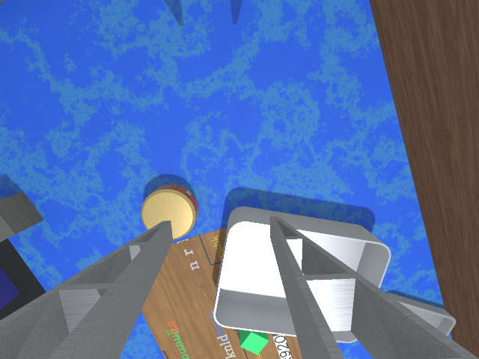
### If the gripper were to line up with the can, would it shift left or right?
left

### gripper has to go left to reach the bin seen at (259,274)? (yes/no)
No.

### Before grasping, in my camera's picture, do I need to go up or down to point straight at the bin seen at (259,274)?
down

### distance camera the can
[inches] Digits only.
14.2

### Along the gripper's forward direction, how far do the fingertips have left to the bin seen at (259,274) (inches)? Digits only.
10.1

